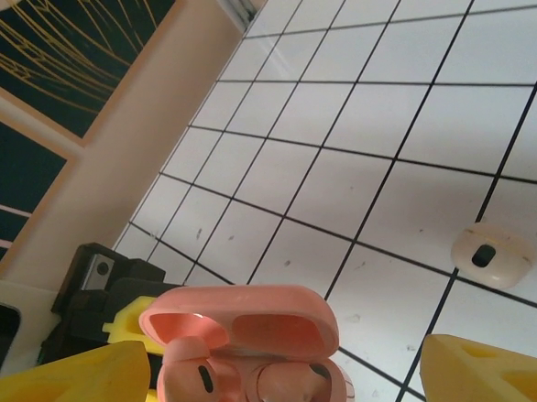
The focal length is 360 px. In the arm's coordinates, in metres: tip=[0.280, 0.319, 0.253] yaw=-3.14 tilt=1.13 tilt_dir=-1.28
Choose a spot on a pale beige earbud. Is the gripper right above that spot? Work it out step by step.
Pale beige earbud: at (490, 257)
Where the gripper would land: (294, 361)
Error right in the image ≈ 0.059 m
Error up in the image ≈ 0.106 m
Image right, in the arm's axes = (cos(yaw), sin(yaw)) = (cos(-3.14), sin(-3.14)) = (-1.000, -0.002)
Image up, in the arm's axes = (-sin(yaw), cos(yaw)) = (0.002, -1.000)
Move = error right × image right + error up × image up = 0.059 × (-1.000, -0.002) + 0.106 × (0.002, -1.000) = (-0.059, -0.106) m
Goal = tip + move = (0.280, 0.319) + (-0.059, -0.106) = (0.221, 0.213) m
Distance to move = √((-0.059)² + (-0.106)²) = 0.121 m
Lined up (within 0.02 m)? 0.121 ≥ 0.02, so no
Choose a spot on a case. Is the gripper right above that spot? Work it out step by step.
Case: at (248, 367)
Where the gripper would land: (294, 361)
Error right in the image ≈ -0.015 m
Error up in the image ≈ 0.000 m
Image right, in the arm's axes = (cos(yaw), sin(yaw)) = (cos(-3.14), sin(-3.14)) = (-1.000, -0.002)
Image up, in the arm's axes = (-sin(yaw), cos(yaw)) = (0.002, -1.000)
Move = error right × image right + error up × image up = -0.015 × (-1.000, -0.002) + 0.000 × (0.002, -1.000) = (0.015, 0.000) m
Goal = tip + move = (0.280, 0.319) + (0.015, 0.000) = (0.295, 0.319) m
Distance to move = √(0.015² + 0.000²) = 0.015 m
Lined up (within 0.02 m)? 0.015 < 0.02, so yes
